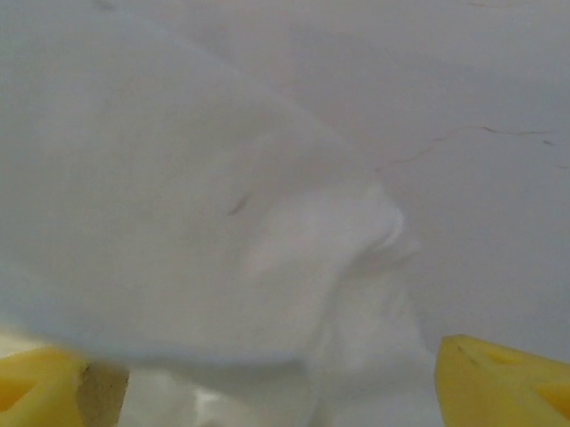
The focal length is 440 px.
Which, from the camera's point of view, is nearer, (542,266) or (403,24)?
(542,266)

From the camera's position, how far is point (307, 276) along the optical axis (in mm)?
272

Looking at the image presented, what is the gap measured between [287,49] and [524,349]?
0.310 metres

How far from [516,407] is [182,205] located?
25.4 cm

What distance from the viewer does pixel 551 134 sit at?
324mm

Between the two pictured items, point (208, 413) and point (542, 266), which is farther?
point (542, 266)

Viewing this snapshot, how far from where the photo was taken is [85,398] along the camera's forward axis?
0.077 m

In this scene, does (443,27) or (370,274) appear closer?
(370,274)

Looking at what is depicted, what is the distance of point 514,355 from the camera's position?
83 millimetres

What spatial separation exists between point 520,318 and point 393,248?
8.1cm

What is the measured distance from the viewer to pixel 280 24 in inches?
16.89

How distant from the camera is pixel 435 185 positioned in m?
0.307

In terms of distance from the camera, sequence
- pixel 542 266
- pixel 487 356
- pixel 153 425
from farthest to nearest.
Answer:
pixel 542 266 → pixel 153 425 → pixel 487 356

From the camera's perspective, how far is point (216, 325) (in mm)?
257

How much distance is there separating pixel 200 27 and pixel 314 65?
0.137m

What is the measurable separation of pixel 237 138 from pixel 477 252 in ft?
0.607

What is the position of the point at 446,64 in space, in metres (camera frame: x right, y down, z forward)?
(0.141, -0.130, 0.376)

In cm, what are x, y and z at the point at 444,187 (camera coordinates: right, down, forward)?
(11.2, -1.8, 30.6)

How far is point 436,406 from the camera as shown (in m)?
0.230

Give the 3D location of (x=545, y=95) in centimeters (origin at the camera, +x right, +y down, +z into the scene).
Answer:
(20.8, -9.4, 34.6)

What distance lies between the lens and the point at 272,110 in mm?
354

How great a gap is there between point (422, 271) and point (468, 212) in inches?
2.22

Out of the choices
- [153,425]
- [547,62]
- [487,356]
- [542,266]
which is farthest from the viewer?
[547,62]
